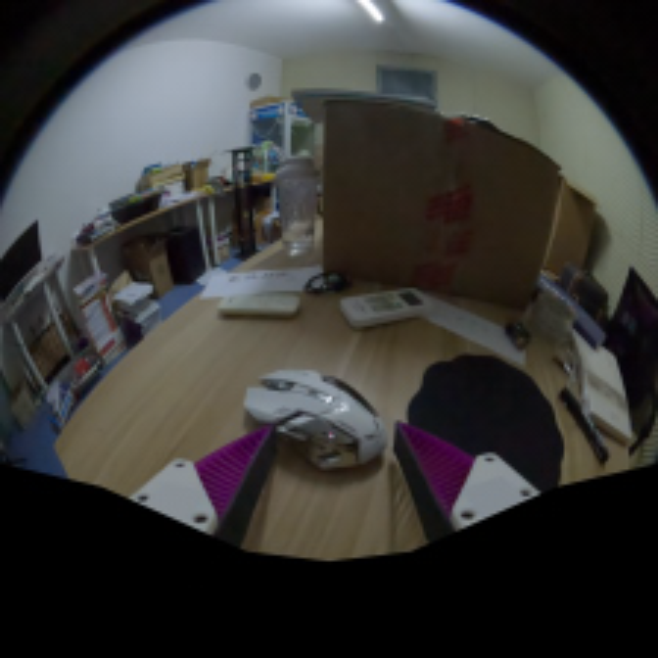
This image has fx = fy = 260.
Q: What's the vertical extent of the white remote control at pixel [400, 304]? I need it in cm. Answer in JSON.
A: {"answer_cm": 1.9}
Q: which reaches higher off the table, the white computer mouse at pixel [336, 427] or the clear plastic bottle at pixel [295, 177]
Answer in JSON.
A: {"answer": "clear plastic bottle"}
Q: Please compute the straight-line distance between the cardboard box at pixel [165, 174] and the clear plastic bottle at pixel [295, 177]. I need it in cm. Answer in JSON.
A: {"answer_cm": 202.9}
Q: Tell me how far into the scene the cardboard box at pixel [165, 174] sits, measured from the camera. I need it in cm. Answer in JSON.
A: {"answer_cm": 156.0}
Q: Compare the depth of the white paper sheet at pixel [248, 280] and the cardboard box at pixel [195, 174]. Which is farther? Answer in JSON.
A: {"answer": "cardboard box"}
